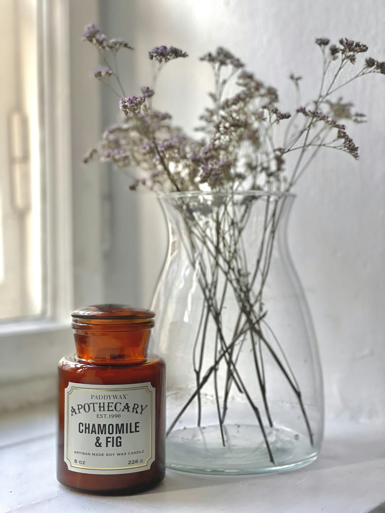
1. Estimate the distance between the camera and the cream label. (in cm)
62.3
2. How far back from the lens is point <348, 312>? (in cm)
82.8
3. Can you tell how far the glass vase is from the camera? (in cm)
71.1
